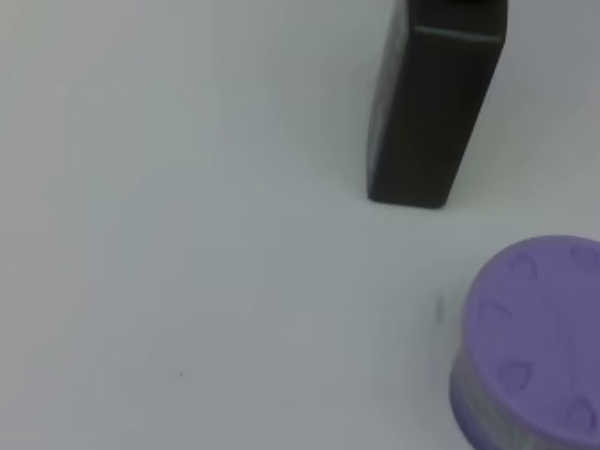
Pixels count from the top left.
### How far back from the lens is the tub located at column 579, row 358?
I'd say 13.8 in.

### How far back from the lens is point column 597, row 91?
I'd say 19.3 in.

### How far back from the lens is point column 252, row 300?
I'd say 16.3 in.

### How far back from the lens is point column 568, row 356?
I'd say 13.8 in.

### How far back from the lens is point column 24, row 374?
I'd say 15.3 in.

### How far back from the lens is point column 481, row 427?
I'd say 14.6 in.

